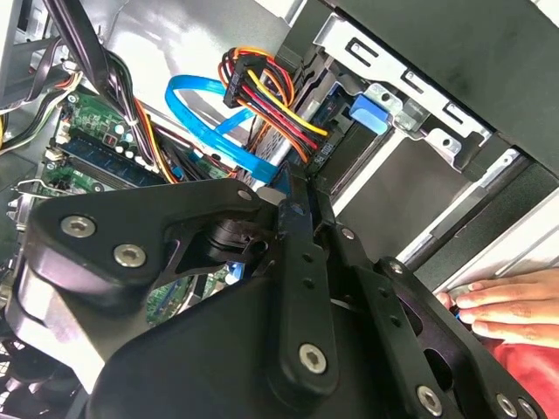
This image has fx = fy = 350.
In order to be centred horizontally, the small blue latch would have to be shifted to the left.
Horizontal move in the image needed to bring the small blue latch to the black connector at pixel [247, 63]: left.
